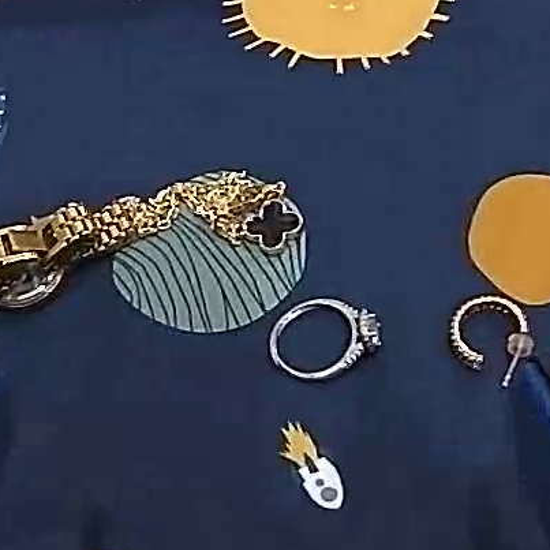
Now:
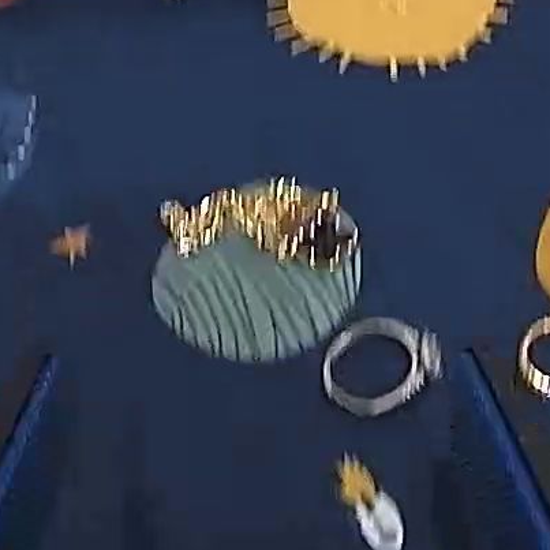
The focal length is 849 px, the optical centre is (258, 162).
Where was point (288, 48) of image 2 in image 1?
[242, 46]
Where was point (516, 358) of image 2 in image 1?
[448, 332]
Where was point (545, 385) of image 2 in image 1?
[475, 358]
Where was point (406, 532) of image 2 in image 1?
[345, 490]
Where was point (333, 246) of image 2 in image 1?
[280, 231]
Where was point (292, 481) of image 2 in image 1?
[241, 442]
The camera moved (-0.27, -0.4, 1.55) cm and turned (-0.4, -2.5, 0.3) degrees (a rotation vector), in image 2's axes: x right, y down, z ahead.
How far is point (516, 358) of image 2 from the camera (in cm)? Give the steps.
In image 1: (448, 332)
Lens distortion: too large to triangulate
Depth ≈ 16.5 cm
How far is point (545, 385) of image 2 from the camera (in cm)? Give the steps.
In image 1: (475, 358)
Lens distortion: too large to triangulate
Depth ≈ 16.0 cm
